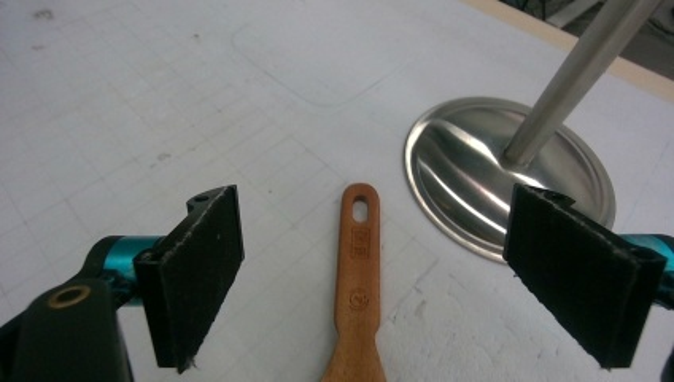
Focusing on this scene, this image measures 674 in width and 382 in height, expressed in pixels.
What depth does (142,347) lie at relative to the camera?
17.6 centimetres

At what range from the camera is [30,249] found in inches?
8.01

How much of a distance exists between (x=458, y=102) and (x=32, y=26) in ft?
1.307

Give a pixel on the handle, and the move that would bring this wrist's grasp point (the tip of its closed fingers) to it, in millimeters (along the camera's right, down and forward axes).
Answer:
(358, 263), offset (3, 35, 82)

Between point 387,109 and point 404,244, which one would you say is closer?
point 404,244

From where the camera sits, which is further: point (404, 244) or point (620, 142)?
point (620, 142)

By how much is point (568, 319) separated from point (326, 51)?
0.295 metres

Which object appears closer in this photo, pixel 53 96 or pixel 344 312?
pixel 344 312

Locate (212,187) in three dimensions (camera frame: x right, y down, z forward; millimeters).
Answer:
(-83, -2, 231)

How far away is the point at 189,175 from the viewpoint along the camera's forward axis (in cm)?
23.6

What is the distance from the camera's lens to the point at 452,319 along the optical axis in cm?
18.9

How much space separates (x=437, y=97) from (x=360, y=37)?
103mm

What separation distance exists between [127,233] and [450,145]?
0.222 metres

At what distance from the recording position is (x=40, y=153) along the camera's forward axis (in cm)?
24.2

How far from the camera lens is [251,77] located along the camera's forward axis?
0.966 ft

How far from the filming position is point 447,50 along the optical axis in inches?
12.79

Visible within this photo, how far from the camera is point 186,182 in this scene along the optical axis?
0.233 metres

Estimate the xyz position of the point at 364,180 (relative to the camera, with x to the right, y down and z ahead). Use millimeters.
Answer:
(19, -7, 238)
